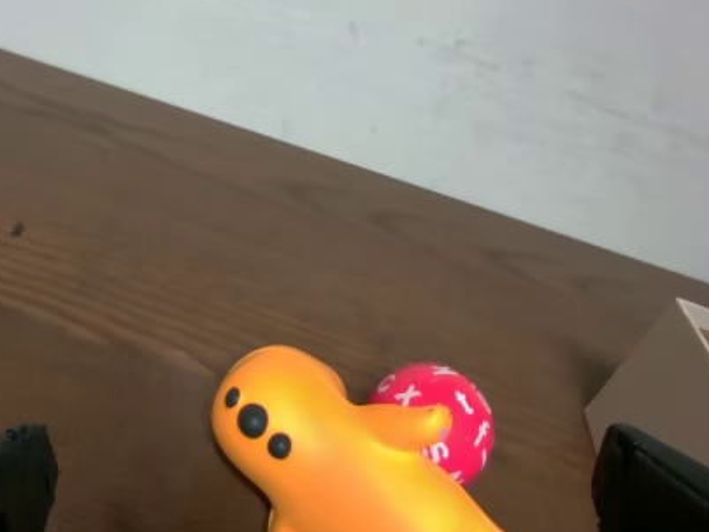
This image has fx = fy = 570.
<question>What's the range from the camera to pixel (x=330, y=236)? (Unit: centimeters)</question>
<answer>About 47.4 cm.</answer>
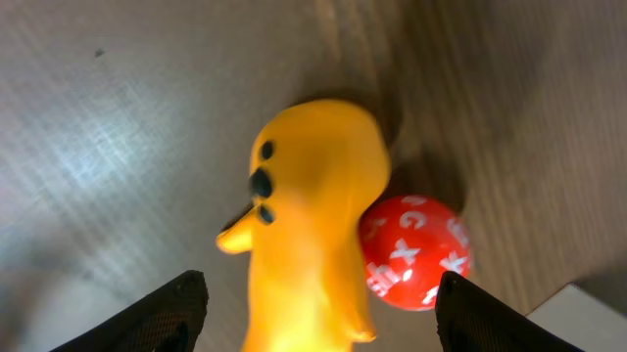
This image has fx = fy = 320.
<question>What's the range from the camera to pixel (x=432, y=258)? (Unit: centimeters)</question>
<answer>About 15.8 cm.</answer>
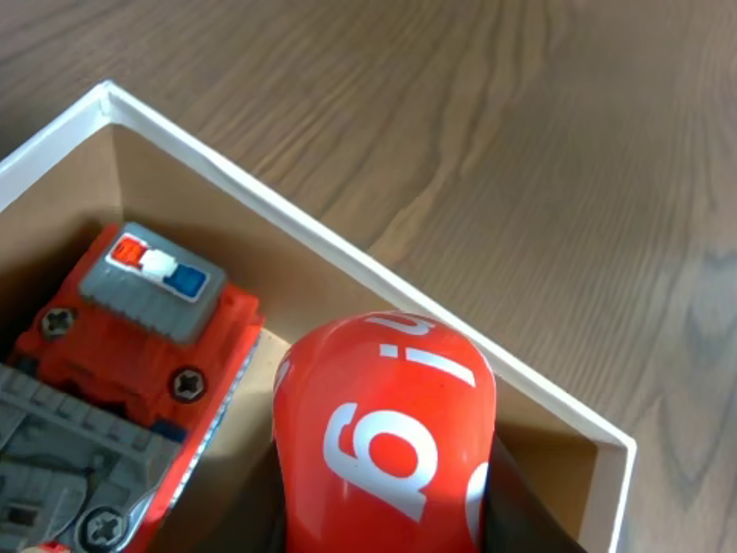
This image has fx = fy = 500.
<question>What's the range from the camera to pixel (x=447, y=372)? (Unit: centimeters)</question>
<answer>About 7.6 cm.</answer>
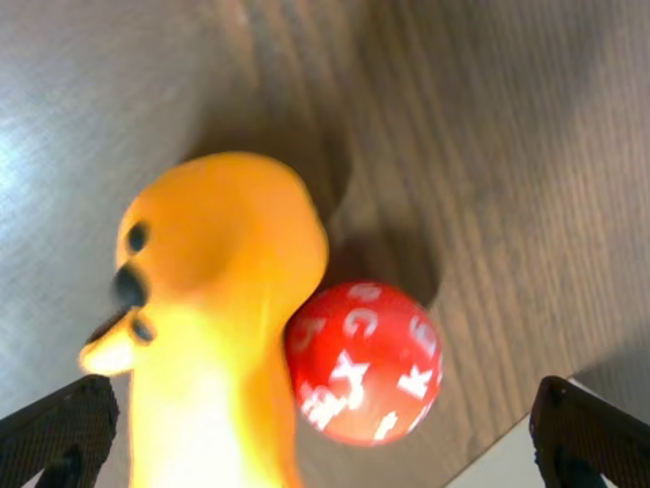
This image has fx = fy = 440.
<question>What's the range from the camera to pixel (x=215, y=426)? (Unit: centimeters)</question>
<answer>About 13.3 cm.</answer>
